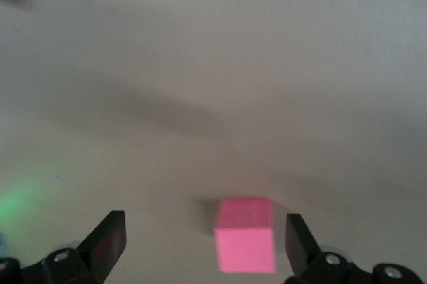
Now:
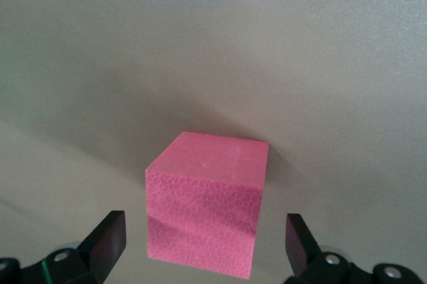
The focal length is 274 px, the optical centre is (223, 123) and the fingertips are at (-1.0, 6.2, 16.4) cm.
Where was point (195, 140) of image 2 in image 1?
[232, 205]
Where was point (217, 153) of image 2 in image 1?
[245, 211]
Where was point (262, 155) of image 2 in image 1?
[268, 208]
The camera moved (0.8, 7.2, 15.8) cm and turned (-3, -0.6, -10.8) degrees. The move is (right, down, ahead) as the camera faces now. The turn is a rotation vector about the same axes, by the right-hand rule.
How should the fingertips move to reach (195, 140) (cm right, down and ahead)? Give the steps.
In image 1: (232, 205)
Lens distortion: small
Without the rotation = (232, 205) rotated by (3, 0.6, 10.8) degrees = (221, 190)
Shift in y = 190 - 140 = 50 px
Pixels from centre = 190 - 123 = 67 px
Depth = (focal length × move down - pixels from centre × move ahead) / shift = (274 × 7.2 - 67 × 15.8) / 50 = (1972.8 - 1058.6) / 50 = 914.2 / 50 = 18.3 cm
Right of the camera = (x - centre x) × depth / focal length = (195 - 223) × 18.3 / 274 = -1.9 cm
Down from the camera = (y - centre y) × depth / focal length = (140 - 123) × 18.3 / 274 = 1.1 cm
From the fingertips = (right, down, depth) - fingertips = (-1.9, 1.1, 18.3) - (-1.0, 6.2, 16.4) = (-0.9, -5.1, 1.9) cm
Between the fingers? no
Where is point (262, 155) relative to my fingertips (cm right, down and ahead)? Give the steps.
In image 1: (268, 208)
Lens distortion: small
Without the rotation = (268, 208) rotated by (3, 0.6, 10.8) degrees = (255, 200)
Shift in y = 200 - 155 = 45 px
Pixels from centre = 200 - 123 = 77 px
Depth = (focal length × move down - pixels from centre × move ahead) / shift = (274 × 7.2 - 77 × 15.8) / 45 = (1972.8 - 1216.6) / 45 = 756.2 / 45 = 16.8 cm
Right of the camera = (x - centre x) × depth / focal length = (262 - 223) × 16.8 / 274 = 2.4 cm
Down from the camera = (y - centre y) × depth / focal length = (155 - 123) × 16.8 / 274 = 2.0 cm
From the fingertips = (right, down, depth) - fingertips = (2.4, 2.0, 16.8) - (-1.0, 6.2, 16.4) = (3.4, -4.2, 0.4) cm
Between the fingers? no
